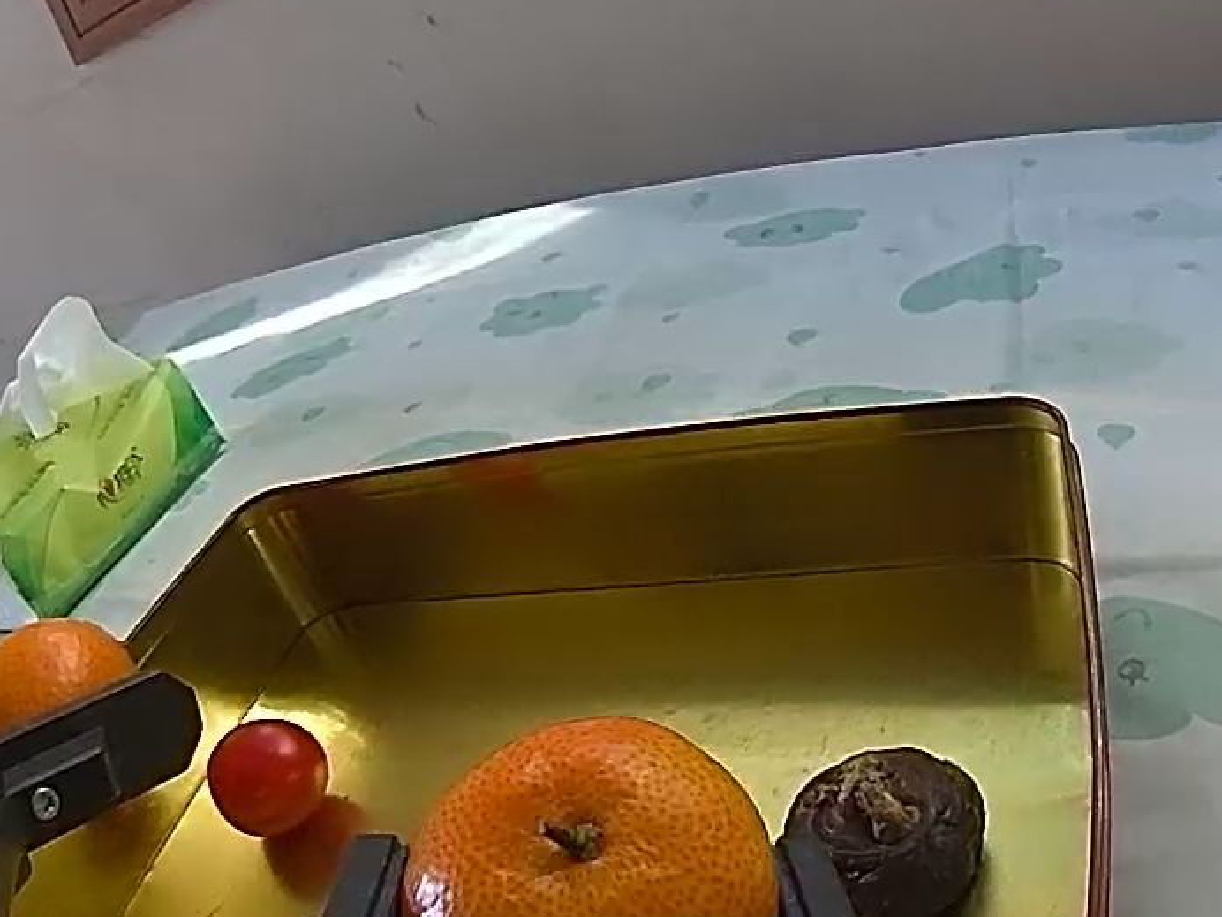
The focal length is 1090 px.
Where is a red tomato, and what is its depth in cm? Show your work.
Pixel: (262, 771)
Opposite edges: (250, 721), (287, 832)
Span in pixels = sqrt((287 - 250)^2 + (832 - 721)^2) = 117 px
Physical span: about 2.9 cm
Depth = focal length * physical span / span in pixels = 1090 * 2.9 / 117 = 27.0 cm
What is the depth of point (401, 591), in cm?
33.2
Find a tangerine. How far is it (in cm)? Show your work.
Pixel: (595, 882)
Opposite edges: (405, 912), (776, 912)
Span in pixels = 776 - 405 = 371 px
Physical span: about 3.6 cm
Depth = focal length * physical span / span in pixels = 1090 * 3.6 / 371 = 10.6 cm
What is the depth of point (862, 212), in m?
0.474
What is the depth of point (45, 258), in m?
1.023
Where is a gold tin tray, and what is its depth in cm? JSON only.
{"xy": [792, 594], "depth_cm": 28.0}
